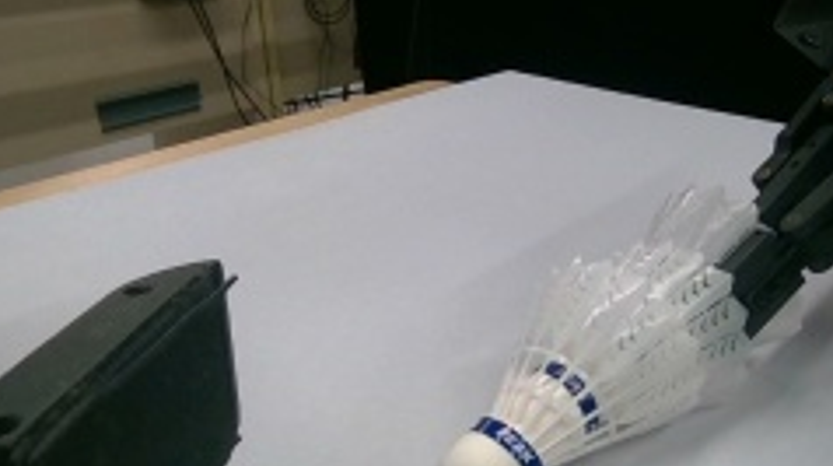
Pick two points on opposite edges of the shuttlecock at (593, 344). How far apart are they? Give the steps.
Physical size ≈ 5.8 cm
Opposite edges: (553, 278), (643, 428)
Size in pixels = √((643 - 553)² + (428 - 278)²) = 175 px
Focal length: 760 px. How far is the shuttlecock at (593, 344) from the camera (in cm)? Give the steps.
Distance from the camera = focal length · physical size / size in pixels = 760 · 5.8 / 175 = 25.2 cm
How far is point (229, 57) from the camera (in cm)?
161.8
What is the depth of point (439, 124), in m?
0.573
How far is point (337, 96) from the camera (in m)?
1.855
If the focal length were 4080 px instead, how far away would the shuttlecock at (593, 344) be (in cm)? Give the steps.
Distance from the camera = focal length · physical size / size in pixels = 4080 · 5.8 / 175 = 135.2 cm
